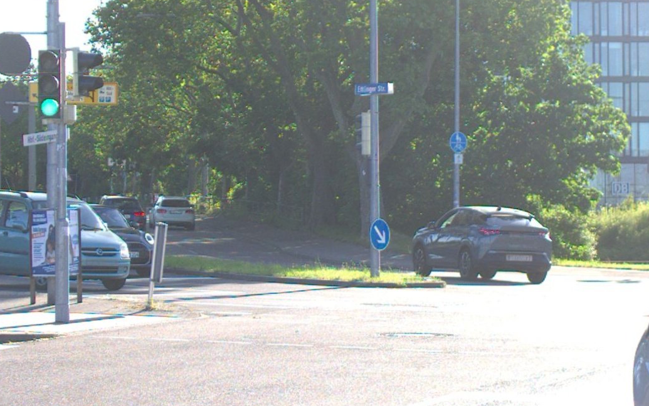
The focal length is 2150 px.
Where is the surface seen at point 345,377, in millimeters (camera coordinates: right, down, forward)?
(170, 1397, 17391)

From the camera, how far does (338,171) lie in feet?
260

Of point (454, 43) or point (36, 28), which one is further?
point (454, 43)

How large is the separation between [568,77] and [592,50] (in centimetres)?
115

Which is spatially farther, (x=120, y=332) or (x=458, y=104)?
(x=458, y=104)

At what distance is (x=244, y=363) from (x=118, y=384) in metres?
2.33

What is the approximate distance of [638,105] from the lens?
70.4 m

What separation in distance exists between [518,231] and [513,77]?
24405 mm

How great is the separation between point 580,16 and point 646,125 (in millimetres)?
6316

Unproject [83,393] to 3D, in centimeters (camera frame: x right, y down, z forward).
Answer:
(-180, 142, 1602)

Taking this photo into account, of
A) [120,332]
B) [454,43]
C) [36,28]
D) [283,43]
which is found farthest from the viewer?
[283,43]

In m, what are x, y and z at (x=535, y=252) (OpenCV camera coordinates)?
(4.47, 1.05, 45.80)

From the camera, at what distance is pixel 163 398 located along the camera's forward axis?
1551 cm

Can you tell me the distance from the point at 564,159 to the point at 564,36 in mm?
4014

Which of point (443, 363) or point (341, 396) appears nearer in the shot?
point (341, 396)

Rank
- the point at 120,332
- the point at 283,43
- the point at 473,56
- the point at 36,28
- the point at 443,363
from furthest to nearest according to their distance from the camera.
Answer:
1. the point at 283,43
2. the point at 473,56
3. the point at 36,28
4. the point at 120,332
5. the point at 443,363

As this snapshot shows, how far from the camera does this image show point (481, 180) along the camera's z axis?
2738 inches

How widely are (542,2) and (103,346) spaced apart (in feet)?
159

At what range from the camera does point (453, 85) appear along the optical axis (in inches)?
2742

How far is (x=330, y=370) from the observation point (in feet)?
59.4

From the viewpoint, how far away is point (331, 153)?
79209mm

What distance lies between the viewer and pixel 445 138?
69002 mm

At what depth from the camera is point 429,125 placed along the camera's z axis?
69.3 metres
